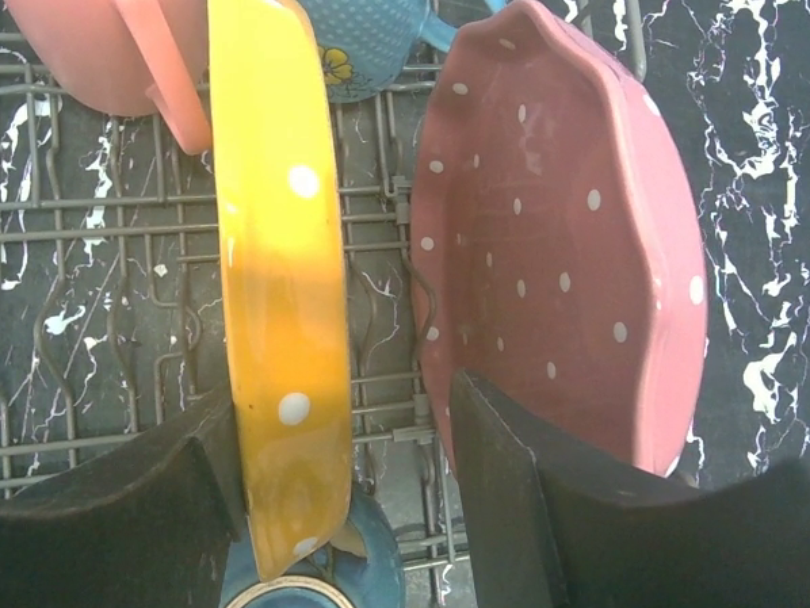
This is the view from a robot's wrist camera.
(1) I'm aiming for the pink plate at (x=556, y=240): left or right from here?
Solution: right
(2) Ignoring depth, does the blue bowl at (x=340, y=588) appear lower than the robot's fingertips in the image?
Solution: Yes
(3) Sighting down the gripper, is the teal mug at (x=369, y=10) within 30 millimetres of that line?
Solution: Yes
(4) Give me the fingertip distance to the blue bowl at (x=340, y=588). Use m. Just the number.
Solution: 0.12
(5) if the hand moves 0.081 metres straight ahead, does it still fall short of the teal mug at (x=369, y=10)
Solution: Yes
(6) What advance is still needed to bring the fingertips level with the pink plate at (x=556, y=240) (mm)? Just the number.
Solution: 53
